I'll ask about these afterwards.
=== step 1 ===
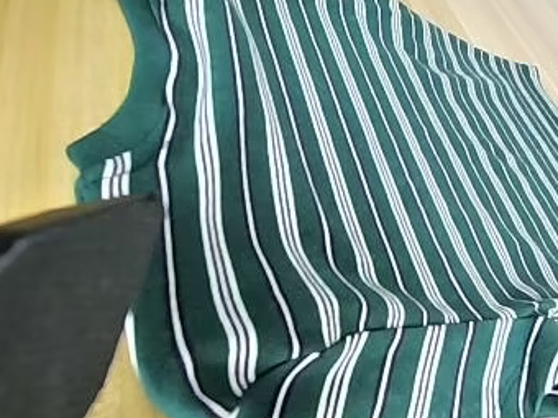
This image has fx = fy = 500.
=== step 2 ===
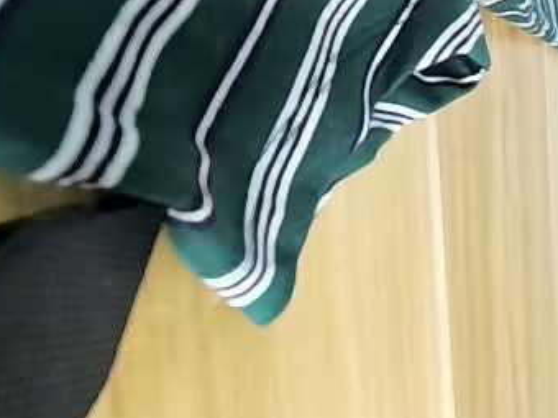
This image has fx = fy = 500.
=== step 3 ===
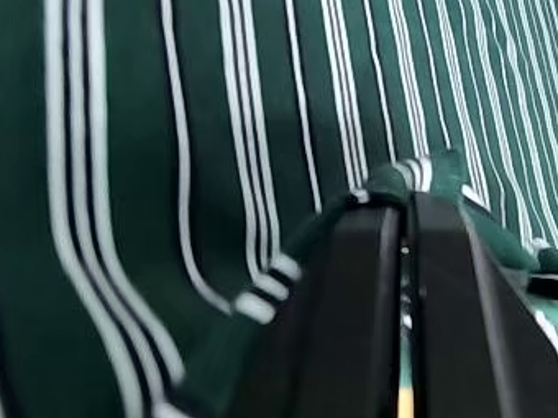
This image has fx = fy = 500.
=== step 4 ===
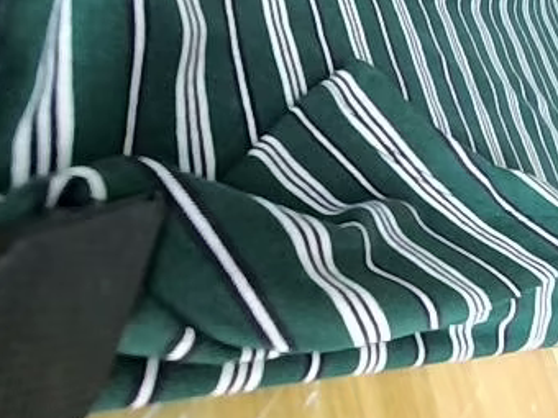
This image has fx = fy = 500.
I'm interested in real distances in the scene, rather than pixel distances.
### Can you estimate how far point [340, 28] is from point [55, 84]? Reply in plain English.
That's roughly 4.6 in.

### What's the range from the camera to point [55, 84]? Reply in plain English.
It's roughly 5.0 in from the lens.

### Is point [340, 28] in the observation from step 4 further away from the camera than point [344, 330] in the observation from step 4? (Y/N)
Y

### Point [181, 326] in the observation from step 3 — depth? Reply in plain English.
About 5.0 in from the camera.

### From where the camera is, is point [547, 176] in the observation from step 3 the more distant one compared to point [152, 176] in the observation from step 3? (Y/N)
Y

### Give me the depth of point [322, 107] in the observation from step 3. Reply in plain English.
About 6.9 in from the camera.

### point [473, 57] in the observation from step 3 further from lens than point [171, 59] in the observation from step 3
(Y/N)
Y

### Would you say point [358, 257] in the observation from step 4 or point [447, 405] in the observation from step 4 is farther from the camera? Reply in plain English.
Point [447, 405] in the observation from step 4 is the more distant one.

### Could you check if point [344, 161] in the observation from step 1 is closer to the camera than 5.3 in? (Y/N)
N

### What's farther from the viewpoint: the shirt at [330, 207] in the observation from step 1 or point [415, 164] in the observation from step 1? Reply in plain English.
Point [415, 164] in the observation from step 1 is deeper.

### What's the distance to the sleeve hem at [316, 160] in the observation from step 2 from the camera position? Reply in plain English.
The sleeve hem at [316, 160] in the observation from step 2 sits about 5.1 in away.

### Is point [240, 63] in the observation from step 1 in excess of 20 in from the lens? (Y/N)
N

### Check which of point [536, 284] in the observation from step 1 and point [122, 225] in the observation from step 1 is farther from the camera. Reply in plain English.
point [536, 284] in the observation from step 1

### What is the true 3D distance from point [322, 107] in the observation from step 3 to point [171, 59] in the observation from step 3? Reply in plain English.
They're about 2.2 in apart.

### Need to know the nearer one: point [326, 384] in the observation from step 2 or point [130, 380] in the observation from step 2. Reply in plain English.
Should be point [130, 380] in the observation from step 2.

